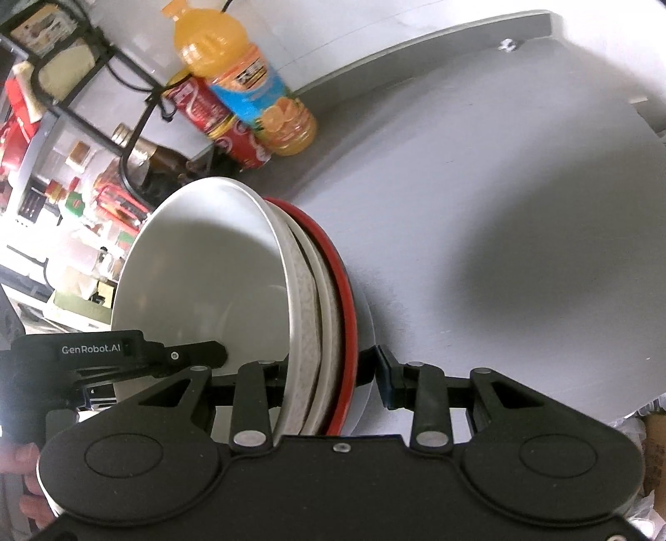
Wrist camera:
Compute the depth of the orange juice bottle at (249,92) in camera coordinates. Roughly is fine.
310 mm.
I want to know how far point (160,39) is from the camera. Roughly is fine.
270 mm.
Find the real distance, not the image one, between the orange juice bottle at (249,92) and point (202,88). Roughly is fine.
79 mm.
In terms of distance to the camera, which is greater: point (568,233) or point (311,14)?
Point (311,14).
